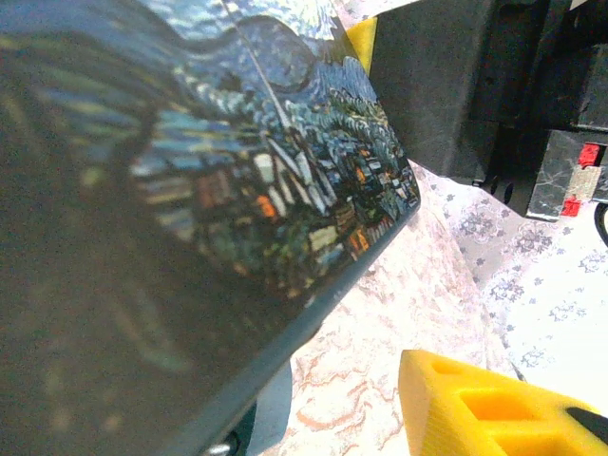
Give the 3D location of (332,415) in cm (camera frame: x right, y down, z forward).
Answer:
(1.3, 8.0, 15.9)

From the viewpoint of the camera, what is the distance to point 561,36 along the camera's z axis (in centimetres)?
9.2

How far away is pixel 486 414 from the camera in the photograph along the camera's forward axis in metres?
0.072

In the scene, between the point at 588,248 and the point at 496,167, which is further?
the point at 588,248

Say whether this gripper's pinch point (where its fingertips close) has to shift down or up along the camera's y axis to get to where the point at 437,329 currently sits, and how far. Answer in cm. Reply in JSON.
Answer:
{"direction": "down", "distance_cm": 5.4}

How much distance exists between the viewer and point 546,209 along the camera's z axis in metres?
0.093

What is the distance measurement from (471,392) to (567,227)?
1.910 ft

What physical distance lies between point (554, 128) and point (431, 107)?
0.033 meters

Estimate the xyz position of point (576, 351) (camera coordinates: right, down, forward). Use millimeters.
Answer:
(402, 180, 540)

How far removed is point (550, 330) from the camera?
55.4 cm

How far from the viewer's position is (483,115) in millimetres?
107

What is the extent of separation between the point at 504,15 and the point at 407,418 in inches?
4.09

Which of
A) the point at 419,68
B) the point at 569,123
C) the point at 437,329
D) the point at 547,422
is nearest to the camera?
the point at 547,422

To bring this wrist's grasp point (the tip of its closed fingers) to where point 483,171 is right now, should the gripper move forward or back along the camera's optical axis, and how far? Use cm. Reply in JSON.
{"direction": "forward", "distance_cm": 2.4}

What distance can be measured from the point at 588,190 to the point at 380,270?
0.183m

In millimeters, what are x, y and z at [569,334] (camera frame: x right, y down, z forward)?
(394, 157, 542)

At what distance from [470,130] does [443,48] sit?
0.025m

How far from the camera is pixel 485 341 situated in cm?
47.3

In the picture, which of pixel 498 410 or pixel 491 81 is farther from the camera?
pixel 491 81

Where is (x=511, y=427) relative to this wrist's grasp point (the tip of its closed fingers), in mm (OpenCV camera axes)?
(31, -3, -36)

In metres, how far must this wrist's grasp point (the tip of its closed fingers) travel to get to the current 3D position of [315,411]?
0.071

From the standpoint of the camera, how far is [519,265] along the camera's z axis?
1.863ft

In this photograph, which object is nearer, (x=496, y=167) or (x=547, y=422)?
(x=547, y=422)

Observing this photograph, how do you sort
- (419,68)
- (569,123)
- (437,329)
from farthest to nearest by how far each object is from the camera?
(437,329)
(419,68)
(569,123)

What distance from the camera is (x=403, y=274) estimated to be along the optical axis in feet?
1.014

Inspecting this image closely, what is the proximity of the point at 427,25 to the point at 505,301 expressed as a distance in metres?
0.582

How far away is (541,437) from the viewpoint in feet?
0.188
